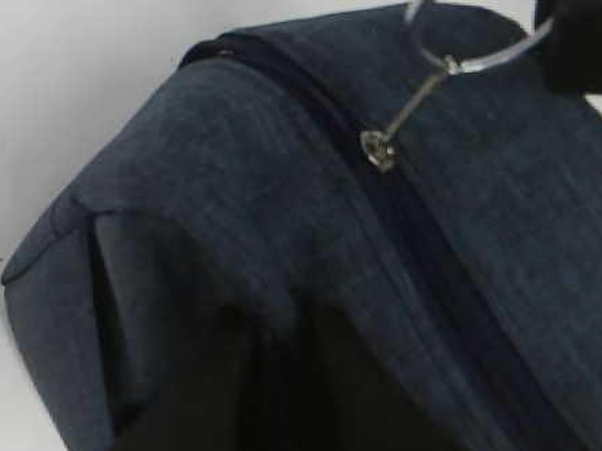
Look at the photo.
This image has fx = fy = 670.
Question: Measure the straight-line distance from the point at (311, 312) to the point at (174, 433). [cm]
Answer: approx. 4.2 cm

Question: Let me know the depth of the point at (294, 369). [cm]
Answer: approx. 11.1 cm

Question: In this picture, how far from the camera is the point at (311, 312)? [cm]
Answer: approx. 11.7 cm

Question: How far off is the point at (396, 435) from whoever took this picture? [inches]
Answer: approx. 3.2 in

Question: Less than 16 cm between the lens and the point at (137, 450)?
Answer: yes

